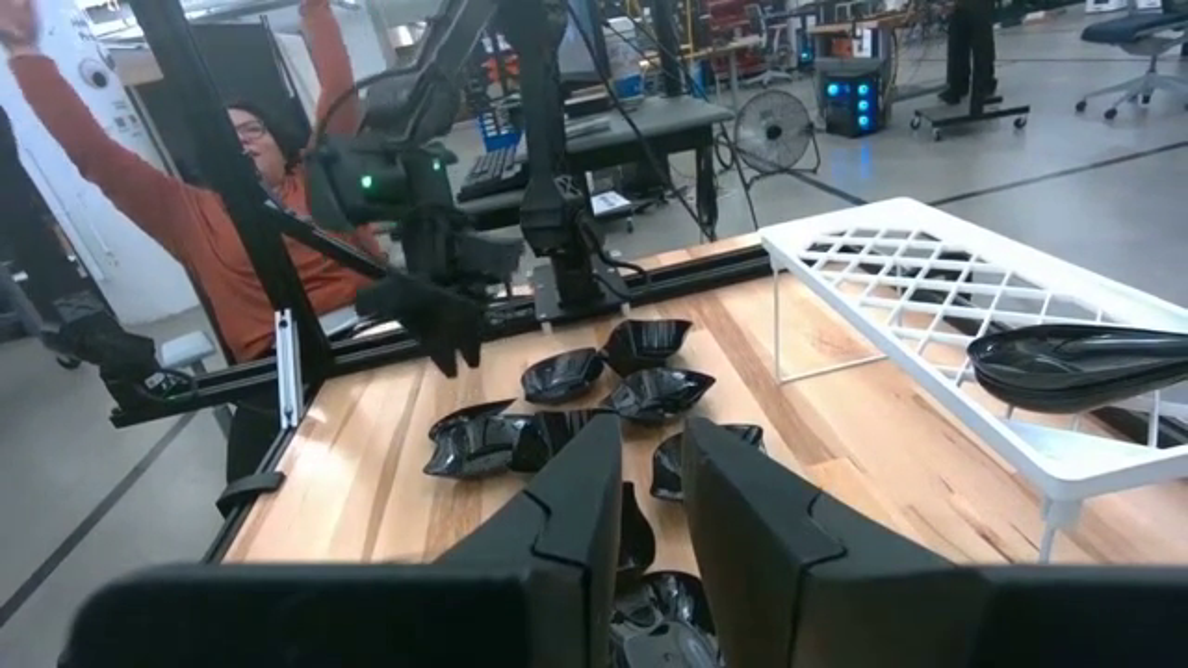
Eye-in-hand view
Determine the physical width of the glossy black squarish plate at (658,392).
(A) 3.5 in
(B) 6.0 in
A
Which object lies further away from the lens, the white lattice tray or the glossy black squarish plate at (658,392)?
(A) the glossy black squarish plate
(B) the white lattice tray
A
